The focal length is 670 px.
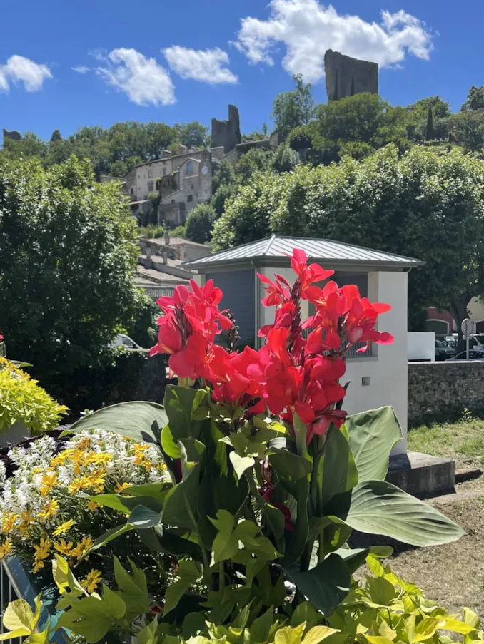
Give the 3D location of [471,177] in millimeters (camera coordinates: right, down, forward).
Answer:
(9307, -5837, 28205)

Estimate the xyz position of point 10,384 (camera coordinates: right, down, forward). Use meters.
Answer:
(-1.54, 0.41, 4.33)

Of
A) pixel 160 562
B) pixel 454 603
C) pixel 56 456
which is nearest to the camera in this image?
pixel 160 562

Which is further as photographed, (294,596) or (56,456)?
(56,456)

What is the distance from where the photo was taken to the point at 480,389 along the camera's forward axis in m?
24.0

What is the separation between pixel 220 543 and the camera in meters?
1.16

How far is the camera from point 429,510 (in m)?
1.32

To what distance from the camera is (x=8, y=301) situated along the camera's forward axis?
638 inches

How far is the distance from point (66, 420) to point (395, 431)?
16.9 m

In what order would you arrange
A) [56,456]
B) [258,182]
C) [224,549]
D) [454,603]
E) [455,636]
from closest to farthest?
[224,549] → [56,456] → [455,636] → [454,603] → [258,182]

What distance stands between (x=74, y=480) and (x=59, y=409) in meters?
2.88

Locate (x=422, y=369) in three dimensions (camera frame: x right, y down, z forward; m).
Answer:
(6.02, 1.59, 22.65)

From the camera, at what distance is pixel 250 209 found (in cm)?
2948

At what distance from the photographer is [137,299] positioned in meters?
18.6

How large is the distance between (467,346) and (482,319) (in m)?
21.6

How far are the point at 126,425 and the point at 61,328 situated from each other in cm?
1584

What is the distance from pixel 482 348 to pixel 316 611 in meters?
36.1

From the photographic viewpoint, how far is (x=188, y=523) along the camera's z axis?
1268mm

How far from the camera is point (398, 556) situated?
13.0m

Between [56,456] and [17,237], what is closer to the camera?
[56,456]

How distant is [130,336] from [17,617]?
24786 mm

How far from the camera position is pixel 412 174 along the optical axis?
2752 centimetres
